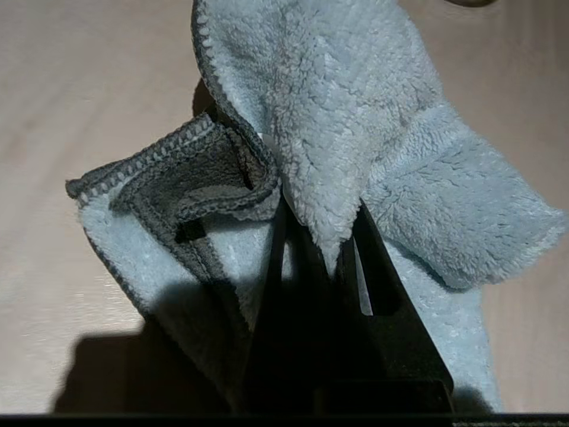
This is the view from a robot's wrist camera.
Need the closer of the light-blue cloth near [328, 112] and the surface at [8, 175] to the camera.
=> light-blue cloth near [328, 112]
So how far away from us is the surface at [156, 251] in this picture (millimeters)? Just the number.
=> 118
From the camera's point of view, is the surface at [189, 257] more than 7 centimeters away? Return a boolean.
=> True
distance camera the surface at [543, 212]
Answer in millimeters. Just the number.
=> 114
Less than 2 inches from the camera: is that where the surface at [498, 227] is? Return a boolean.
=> False
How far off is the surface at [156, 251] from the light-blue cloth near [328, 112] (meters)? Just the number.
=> 0.066
